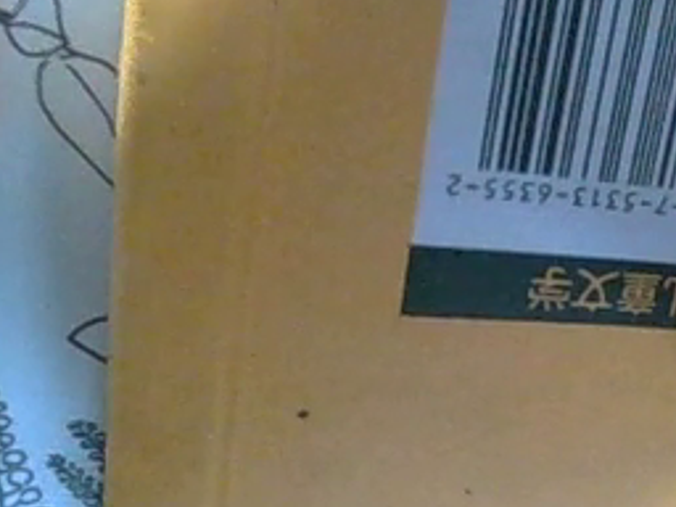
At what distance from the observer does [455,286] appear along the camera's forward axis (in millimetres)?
75

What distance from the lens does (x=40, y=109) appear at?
0.078 metres

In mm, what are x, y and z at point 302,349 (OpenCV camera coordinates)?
(-2, 7, 76)

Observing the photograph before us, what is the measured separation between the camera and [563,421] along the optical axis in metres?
0.079

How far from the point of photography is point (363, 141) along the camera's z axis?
0.240ft

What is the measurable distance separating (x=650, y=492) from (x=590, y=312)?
17 mm

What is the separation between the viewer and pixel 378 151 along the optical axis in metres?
0.073

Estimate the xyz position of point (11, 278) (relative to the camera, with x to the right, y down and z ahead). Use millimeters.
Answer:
(-24, 2, 81)

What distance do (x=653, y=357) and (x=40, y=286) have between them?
47 mm

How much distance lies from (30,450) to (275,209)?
30 millimetres

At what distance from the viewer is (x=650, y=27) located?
2.88 inches

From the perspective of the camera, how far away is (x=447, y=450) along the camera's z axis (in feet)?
0.259

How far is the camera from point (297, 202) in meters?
0.074

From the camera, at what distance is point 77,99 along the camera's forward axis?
0.079 metres

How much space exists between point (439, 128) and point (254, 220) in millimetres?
14

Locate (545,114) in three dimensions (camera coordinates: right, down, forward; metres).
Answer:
(0.015, -0.010, 0.073)

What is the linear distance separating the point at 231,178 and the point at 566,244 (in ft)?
0.080
